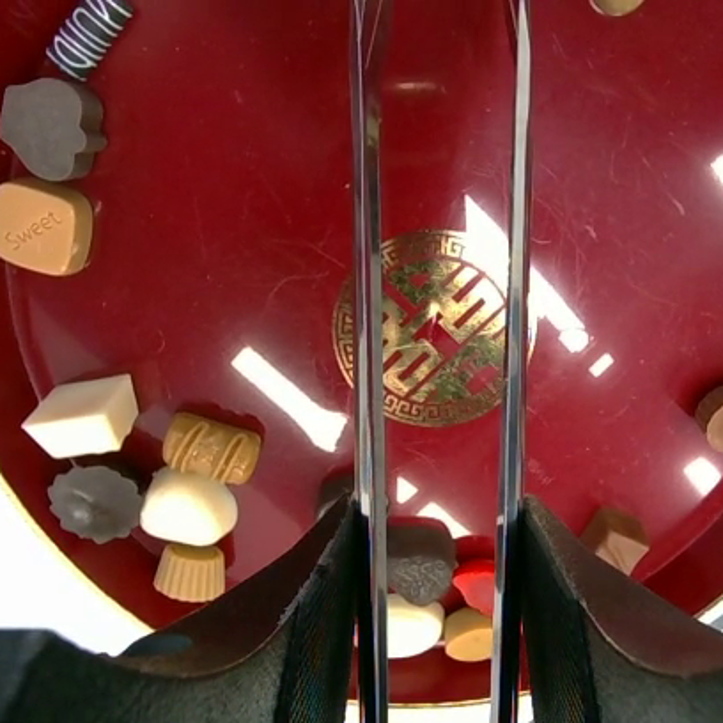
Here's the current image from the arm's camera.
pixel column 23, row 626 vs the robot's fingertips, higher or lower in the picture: lower
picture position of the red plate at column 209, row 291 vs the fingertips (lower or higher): higher
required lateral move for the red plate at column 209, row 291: left
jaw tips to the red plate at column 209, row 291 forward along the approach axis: 0.10 metres
